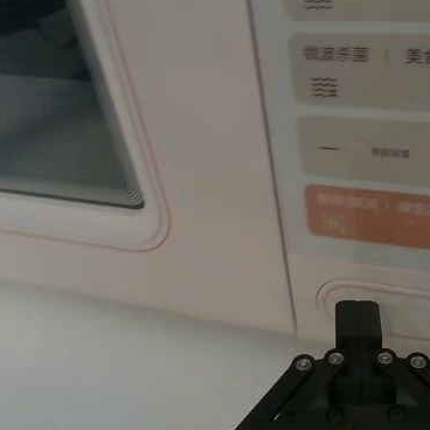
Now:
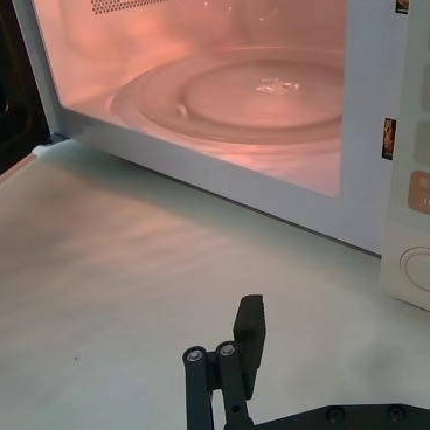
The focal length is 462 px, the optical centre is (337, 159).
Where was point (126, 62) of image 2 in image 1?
out of view
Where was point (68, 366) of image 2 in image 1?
out of view
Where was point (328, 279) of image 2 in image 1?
[236, 334]
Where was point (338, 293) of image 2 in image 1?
[250, 351]
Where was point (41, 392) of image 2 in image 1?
out of view
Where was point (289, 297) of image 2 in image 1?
[186, 373]
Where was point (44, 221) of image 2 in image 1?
out of view
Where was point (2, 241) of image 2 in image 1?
out of view
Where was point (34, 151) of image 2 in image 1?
out of view
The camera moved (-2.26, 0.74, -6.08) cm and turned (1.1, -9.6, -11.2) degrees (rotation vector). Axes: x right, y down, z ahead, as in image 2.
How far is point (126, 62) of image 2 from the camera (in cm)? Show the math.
In image 1: out of view, so can't triangulate
Depth by eye ≈ 46.5 cm
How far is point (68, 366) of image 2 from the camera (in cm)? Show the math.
In image 1: out of view, so can't triangulate
Depth by eye ≈ 23.5 cm
